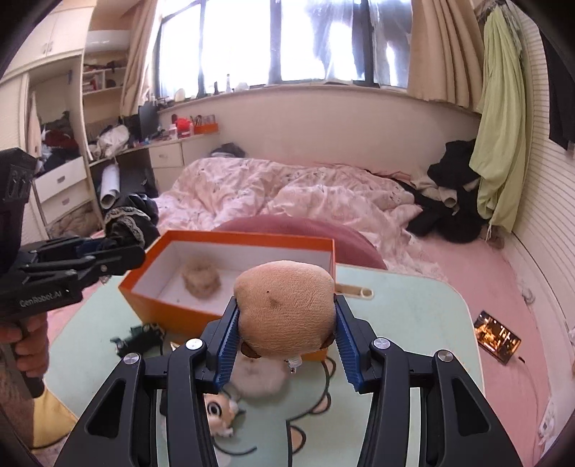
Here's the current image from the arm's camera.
I'm curious how wide the tan plush near <284, 299> is. Use centimeters. Digits only. 4.4
depth of the tan plush near <284, 299>
Use centimeters. Digits only. 9.7
